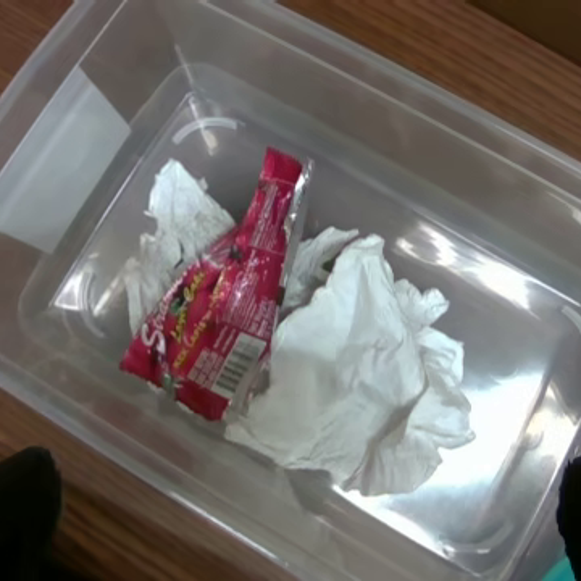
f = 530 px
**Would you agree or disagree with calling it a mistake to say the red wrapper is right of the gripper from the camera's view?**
Agree

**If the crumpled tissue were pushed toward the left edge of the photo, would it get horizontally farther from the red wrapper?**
No

